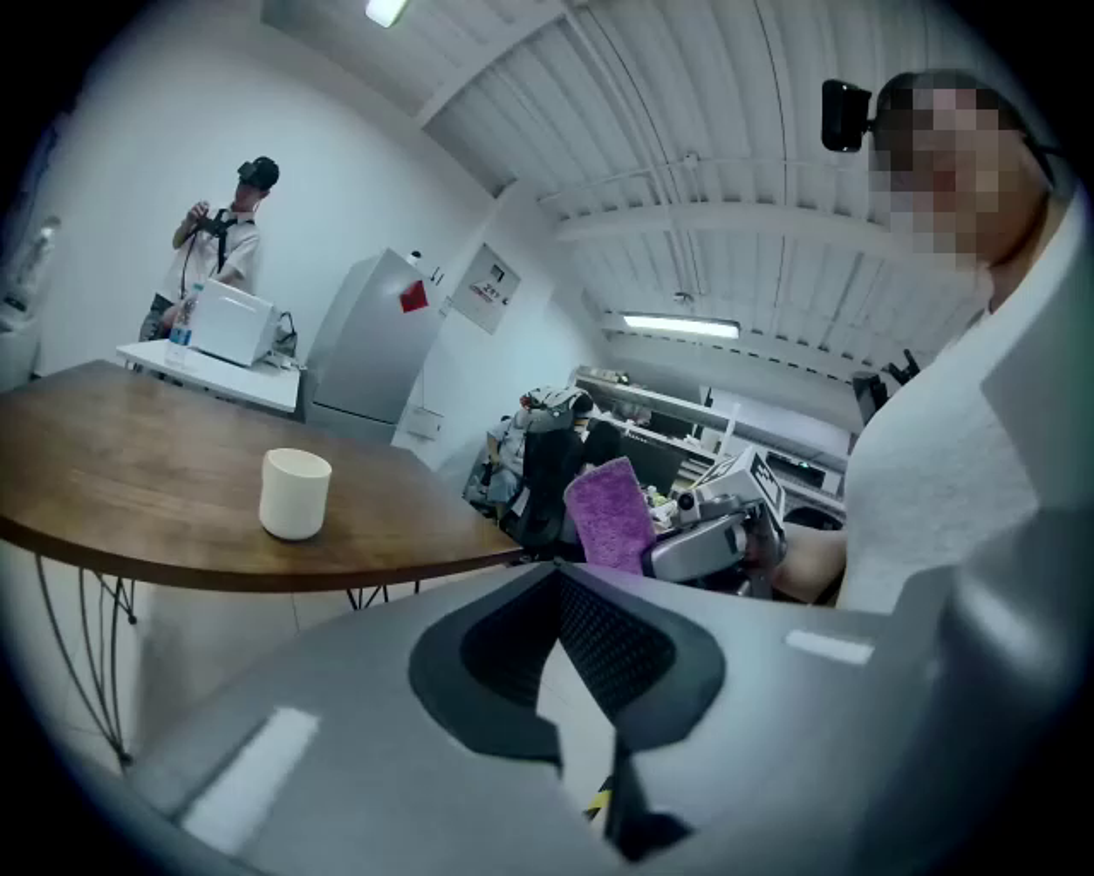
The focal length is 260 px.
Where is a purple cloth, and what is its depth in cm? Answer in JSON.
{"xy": [605, 503], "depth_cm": 16.5}
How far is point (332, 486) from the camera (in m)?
0.395
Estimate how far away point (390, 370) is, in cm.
128.4
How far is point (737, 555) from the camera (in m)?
0.163
